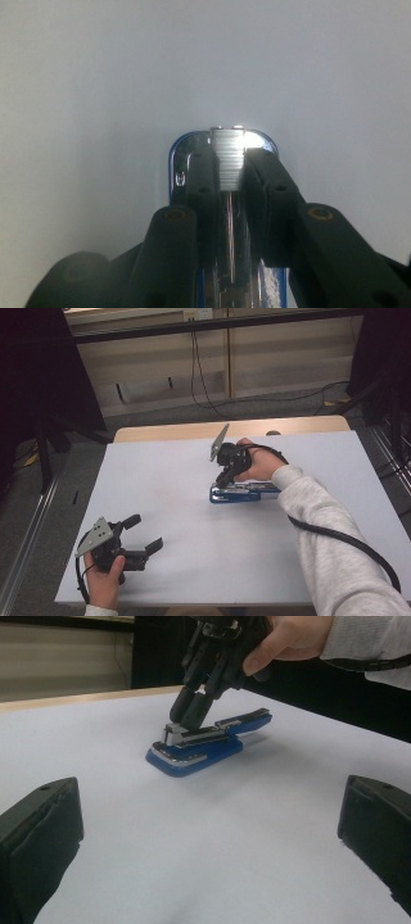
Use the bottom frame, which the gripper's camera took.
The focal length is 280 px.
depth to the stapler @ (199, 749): 31.8 centimeters
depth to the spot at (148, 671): 157.7 centimeters
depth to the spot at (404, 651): 29.8 centimeters
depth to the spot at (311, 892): 19.4 centimeters
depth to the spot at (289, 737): 46.3 centimeters
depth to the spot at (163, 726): 39.9 centimeters
